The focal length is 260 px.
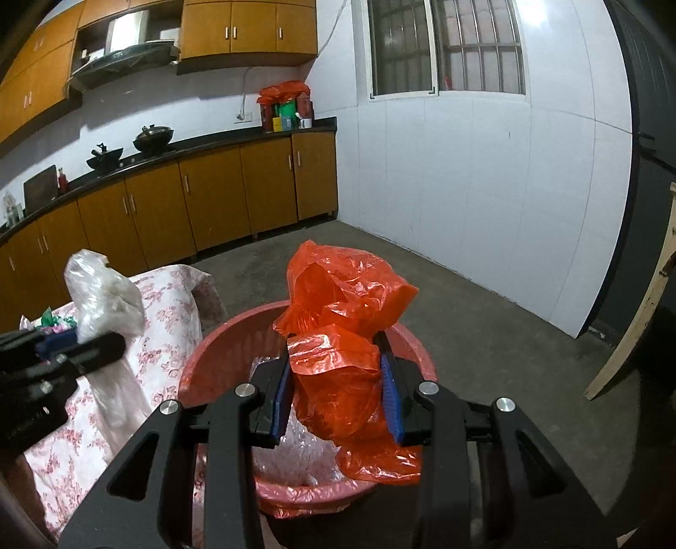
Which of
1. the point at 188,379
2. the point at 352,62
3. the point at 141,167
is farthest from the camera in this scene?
the point at 352,62

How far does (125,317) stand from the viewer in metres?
0.112

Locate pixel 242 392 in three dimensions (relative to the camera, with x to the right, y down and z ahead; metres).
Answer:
(-0.030, 0.038, 0.073)

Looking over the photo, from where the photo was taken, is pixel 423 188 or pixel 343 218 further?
pixel 343 218

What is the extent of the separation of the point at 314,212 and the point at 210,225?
803 millimetres

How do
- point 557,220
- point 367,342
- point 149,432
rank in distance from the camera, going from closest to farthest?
point 149,432 → point 367,342 → point 557,220

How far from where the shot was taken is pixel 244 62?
1.465 meters

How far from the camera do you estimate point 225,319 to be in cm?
67.3

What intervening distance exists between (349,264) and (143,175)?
1.673 meters

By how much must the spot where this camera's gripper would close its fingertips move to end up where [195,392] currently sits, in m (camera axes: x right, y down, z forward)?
(-0.151, 0.089, 0.096)

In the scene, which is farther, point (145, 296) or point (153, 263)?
point (153, 263)

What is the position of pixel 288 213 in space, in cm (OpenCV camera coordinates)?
(-36.0, -44.7, 186.4)

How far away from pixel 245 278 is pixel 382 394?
1411 mm

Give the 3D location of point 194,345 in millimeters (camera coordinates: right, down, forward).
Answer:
(-204, 101, 321)

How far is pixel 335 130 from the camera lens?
5.796 feet

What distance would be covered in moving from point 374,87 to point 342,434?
1.921 m

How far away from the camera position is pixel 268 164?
1610 millimetres

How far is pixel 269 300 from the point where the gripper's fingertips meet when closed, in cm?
113.9

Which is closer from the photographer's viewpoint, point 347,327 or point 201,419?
point 201,419

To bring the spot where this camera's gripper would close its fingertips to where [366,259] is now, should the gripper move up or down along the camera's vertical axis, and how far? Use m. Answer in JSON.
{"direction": "up", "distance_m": 0.043}

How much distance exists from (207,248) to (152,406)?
67.32 inches

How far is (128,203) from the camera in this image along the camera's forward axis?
1158mm

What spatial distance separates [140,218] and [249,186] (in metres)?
0.760

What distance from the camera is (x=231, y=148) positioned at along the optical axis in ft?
4.661

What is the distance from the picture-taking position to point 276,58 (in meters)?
1.531

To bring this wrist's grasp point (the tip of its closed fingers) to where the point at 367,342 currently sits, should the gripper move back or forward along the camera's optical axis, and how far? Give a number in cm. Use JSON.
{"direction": "back", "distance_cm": 3.1}

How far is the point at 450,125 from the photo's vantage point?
1043 millimetres
